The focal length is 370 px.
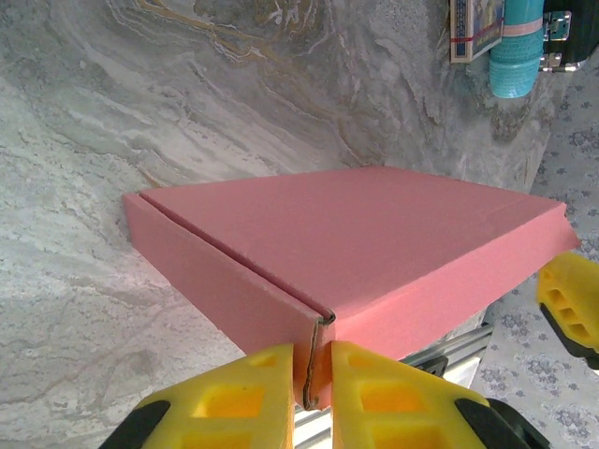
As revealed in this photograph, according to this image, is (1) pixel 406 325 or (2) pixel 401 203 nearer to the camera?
(1) pixel 406 325

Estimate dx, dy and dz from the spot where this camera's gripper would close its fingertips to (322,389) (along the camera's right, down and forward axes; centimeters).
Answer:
(0.3, 0.7, 0.1)

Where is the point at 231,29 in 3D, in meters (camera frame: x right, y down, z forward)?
(-0.036, -0.097, 0.181)

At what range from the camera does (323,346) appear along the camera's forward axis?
0.290 feet

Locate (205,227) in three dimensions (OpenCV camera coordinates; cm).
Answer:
(-3.6, 0.1, 13.6)

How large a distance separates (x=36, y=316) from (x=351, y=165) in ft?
0.686

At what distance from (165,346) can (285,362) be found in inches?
6.29

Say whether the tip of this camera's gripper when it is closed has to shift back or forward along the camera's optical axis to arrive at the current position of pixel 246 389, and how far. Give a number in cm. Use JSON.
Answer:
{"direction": "back", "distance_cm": 2.3}

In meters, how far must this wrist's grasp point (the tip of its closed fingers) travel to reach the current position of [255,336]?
0.023

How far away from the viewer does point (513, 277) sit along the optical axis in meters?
0.166

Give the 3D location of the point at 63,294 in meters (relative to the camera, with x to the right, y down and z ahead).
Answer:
(-0.110, 0.031, 0.166)

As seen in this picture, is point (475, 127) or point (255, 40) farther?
point (475, 127)

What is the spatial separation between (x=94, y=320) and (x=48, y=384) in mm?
36

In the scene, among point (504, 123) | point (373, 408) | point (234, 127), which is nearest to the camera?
point (373, 408)

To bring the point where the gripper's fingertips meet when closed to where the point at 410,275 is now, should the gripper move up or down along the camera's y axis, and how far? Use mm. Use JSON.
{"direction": "up", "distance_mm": 20}

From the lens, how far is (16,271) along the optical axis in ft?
0.494

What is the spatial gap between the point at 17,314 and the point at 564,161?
765 millimetres

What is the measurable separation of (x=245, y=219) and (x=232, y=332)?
47 millimetres

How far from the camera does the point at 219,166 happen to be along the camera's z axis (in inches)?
7.86

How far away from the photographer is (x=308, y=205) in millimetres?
172

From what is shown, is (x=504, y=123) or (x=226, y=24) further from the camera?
(x=504, y=123)

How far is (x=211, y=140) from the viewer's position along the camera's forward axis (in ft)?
0.631

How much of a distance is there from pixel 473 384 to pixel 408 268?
0.746 m

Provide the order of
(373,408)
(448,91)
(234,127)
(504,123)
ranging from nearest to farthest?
1. (373,408)
2. (234,127)
3. (448,91)
4. (504,123)

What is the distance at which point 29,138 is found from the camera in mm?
140

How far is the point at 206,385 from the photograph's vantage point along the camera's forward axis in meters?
0.069

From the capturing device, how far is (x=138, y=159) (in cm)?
17.0
